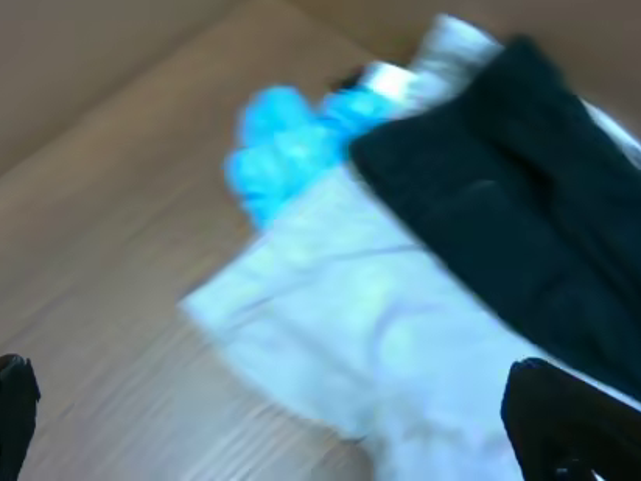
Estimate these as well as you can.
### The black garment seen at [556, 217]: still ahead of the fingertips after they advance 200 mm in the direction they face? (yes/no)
Yes.

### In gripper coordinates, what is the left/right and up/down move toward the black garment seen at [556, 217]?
Right: 244 mm, down: 122 mm.

